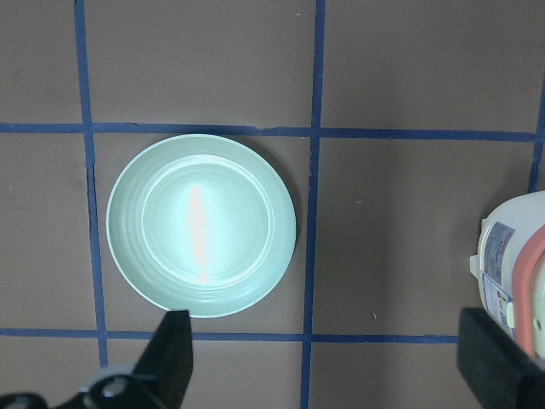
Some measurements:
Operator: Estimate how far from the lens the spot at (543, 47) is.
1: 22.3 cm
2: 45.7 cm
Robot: 2: 45.7 cm
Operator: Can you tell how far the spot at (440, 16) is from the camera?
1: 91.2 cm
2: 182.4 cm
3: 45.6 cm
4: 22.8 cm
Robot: 3: 45.6 cm
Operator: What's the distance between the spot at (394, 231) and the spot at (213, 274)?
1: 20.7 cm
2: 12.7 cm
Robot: 1: 20.7 cm
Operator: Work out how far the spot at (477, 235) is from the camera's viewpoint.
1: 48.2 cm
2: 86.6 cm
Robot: 1: 48.2 cm
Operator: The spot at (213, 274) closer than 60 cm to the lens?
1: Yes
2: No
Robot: 1: Yes
